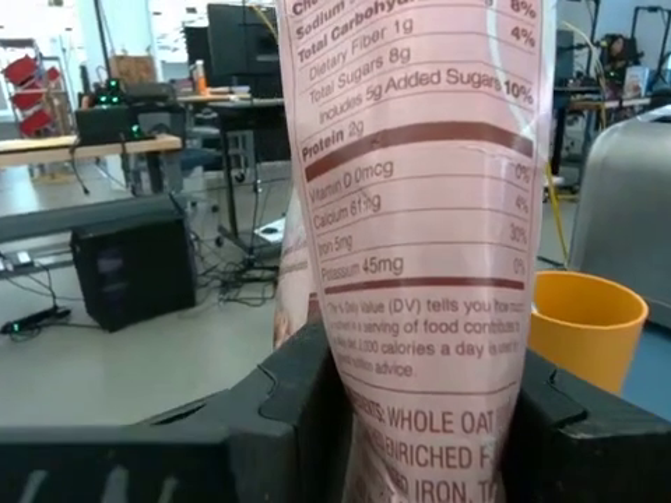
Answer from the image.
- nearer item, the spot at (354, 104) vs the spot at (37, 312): spot at (354, 104)
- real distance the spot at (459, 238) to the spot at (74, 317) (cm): 266
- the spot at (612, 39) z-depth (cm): 399
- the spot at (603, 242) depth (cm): 44
